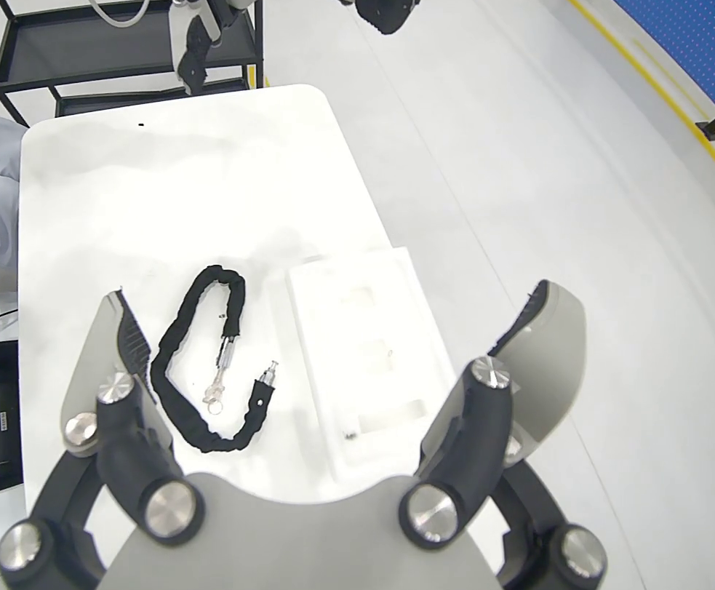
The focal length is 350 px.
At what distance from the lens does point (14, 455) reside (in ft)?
2.138

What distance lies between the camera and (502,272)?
4.475ft

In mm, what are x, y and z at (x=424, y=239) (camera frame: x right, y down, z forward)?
(243, -208, 1325)

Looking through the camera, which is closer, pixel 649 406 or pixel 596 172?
pixel 649 406

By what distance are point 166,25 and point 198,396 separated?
1.137 meters

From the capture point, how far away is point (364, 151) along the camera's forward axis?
1.399m

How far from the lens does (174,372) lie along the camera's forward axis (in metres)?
0.468

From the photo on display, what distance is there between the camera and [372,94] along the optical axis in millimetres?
1516

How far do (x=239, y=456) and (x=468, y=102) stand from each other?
1.772 m

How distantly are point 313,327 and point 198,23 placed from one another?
1.236 feet

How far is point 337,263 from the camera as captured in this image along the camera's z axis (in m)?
0.539

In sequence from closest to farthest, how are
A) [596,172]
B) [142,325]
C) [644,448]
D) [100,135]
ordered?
[142,325], [100,135], [644,448], [596,172]

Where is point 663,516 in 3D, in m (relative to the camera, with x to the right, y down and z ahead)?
(1.016, 0.734, 1.195)

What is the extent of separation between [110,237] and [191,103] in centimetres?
31.9

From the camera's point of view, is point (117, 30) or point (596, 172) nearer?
point (117, 30)

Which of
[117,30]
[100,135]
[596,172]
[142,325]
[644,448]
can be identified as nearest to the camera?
[142,325]

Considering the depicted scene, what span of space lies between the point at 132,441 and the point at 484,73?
2144mm

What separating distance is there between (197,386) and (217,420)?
54 millimetres

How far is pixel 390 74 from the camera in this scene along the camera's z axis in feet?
5.200

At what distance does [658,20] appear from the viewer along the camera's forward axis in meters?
2.051

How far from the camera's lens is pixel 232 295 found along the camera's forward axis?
0.508 m

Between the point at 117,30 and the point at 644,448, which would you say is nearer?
the point at 117,30

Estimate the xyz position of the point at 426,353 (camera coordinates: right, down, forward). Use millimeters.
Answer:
(97, 84, 523)
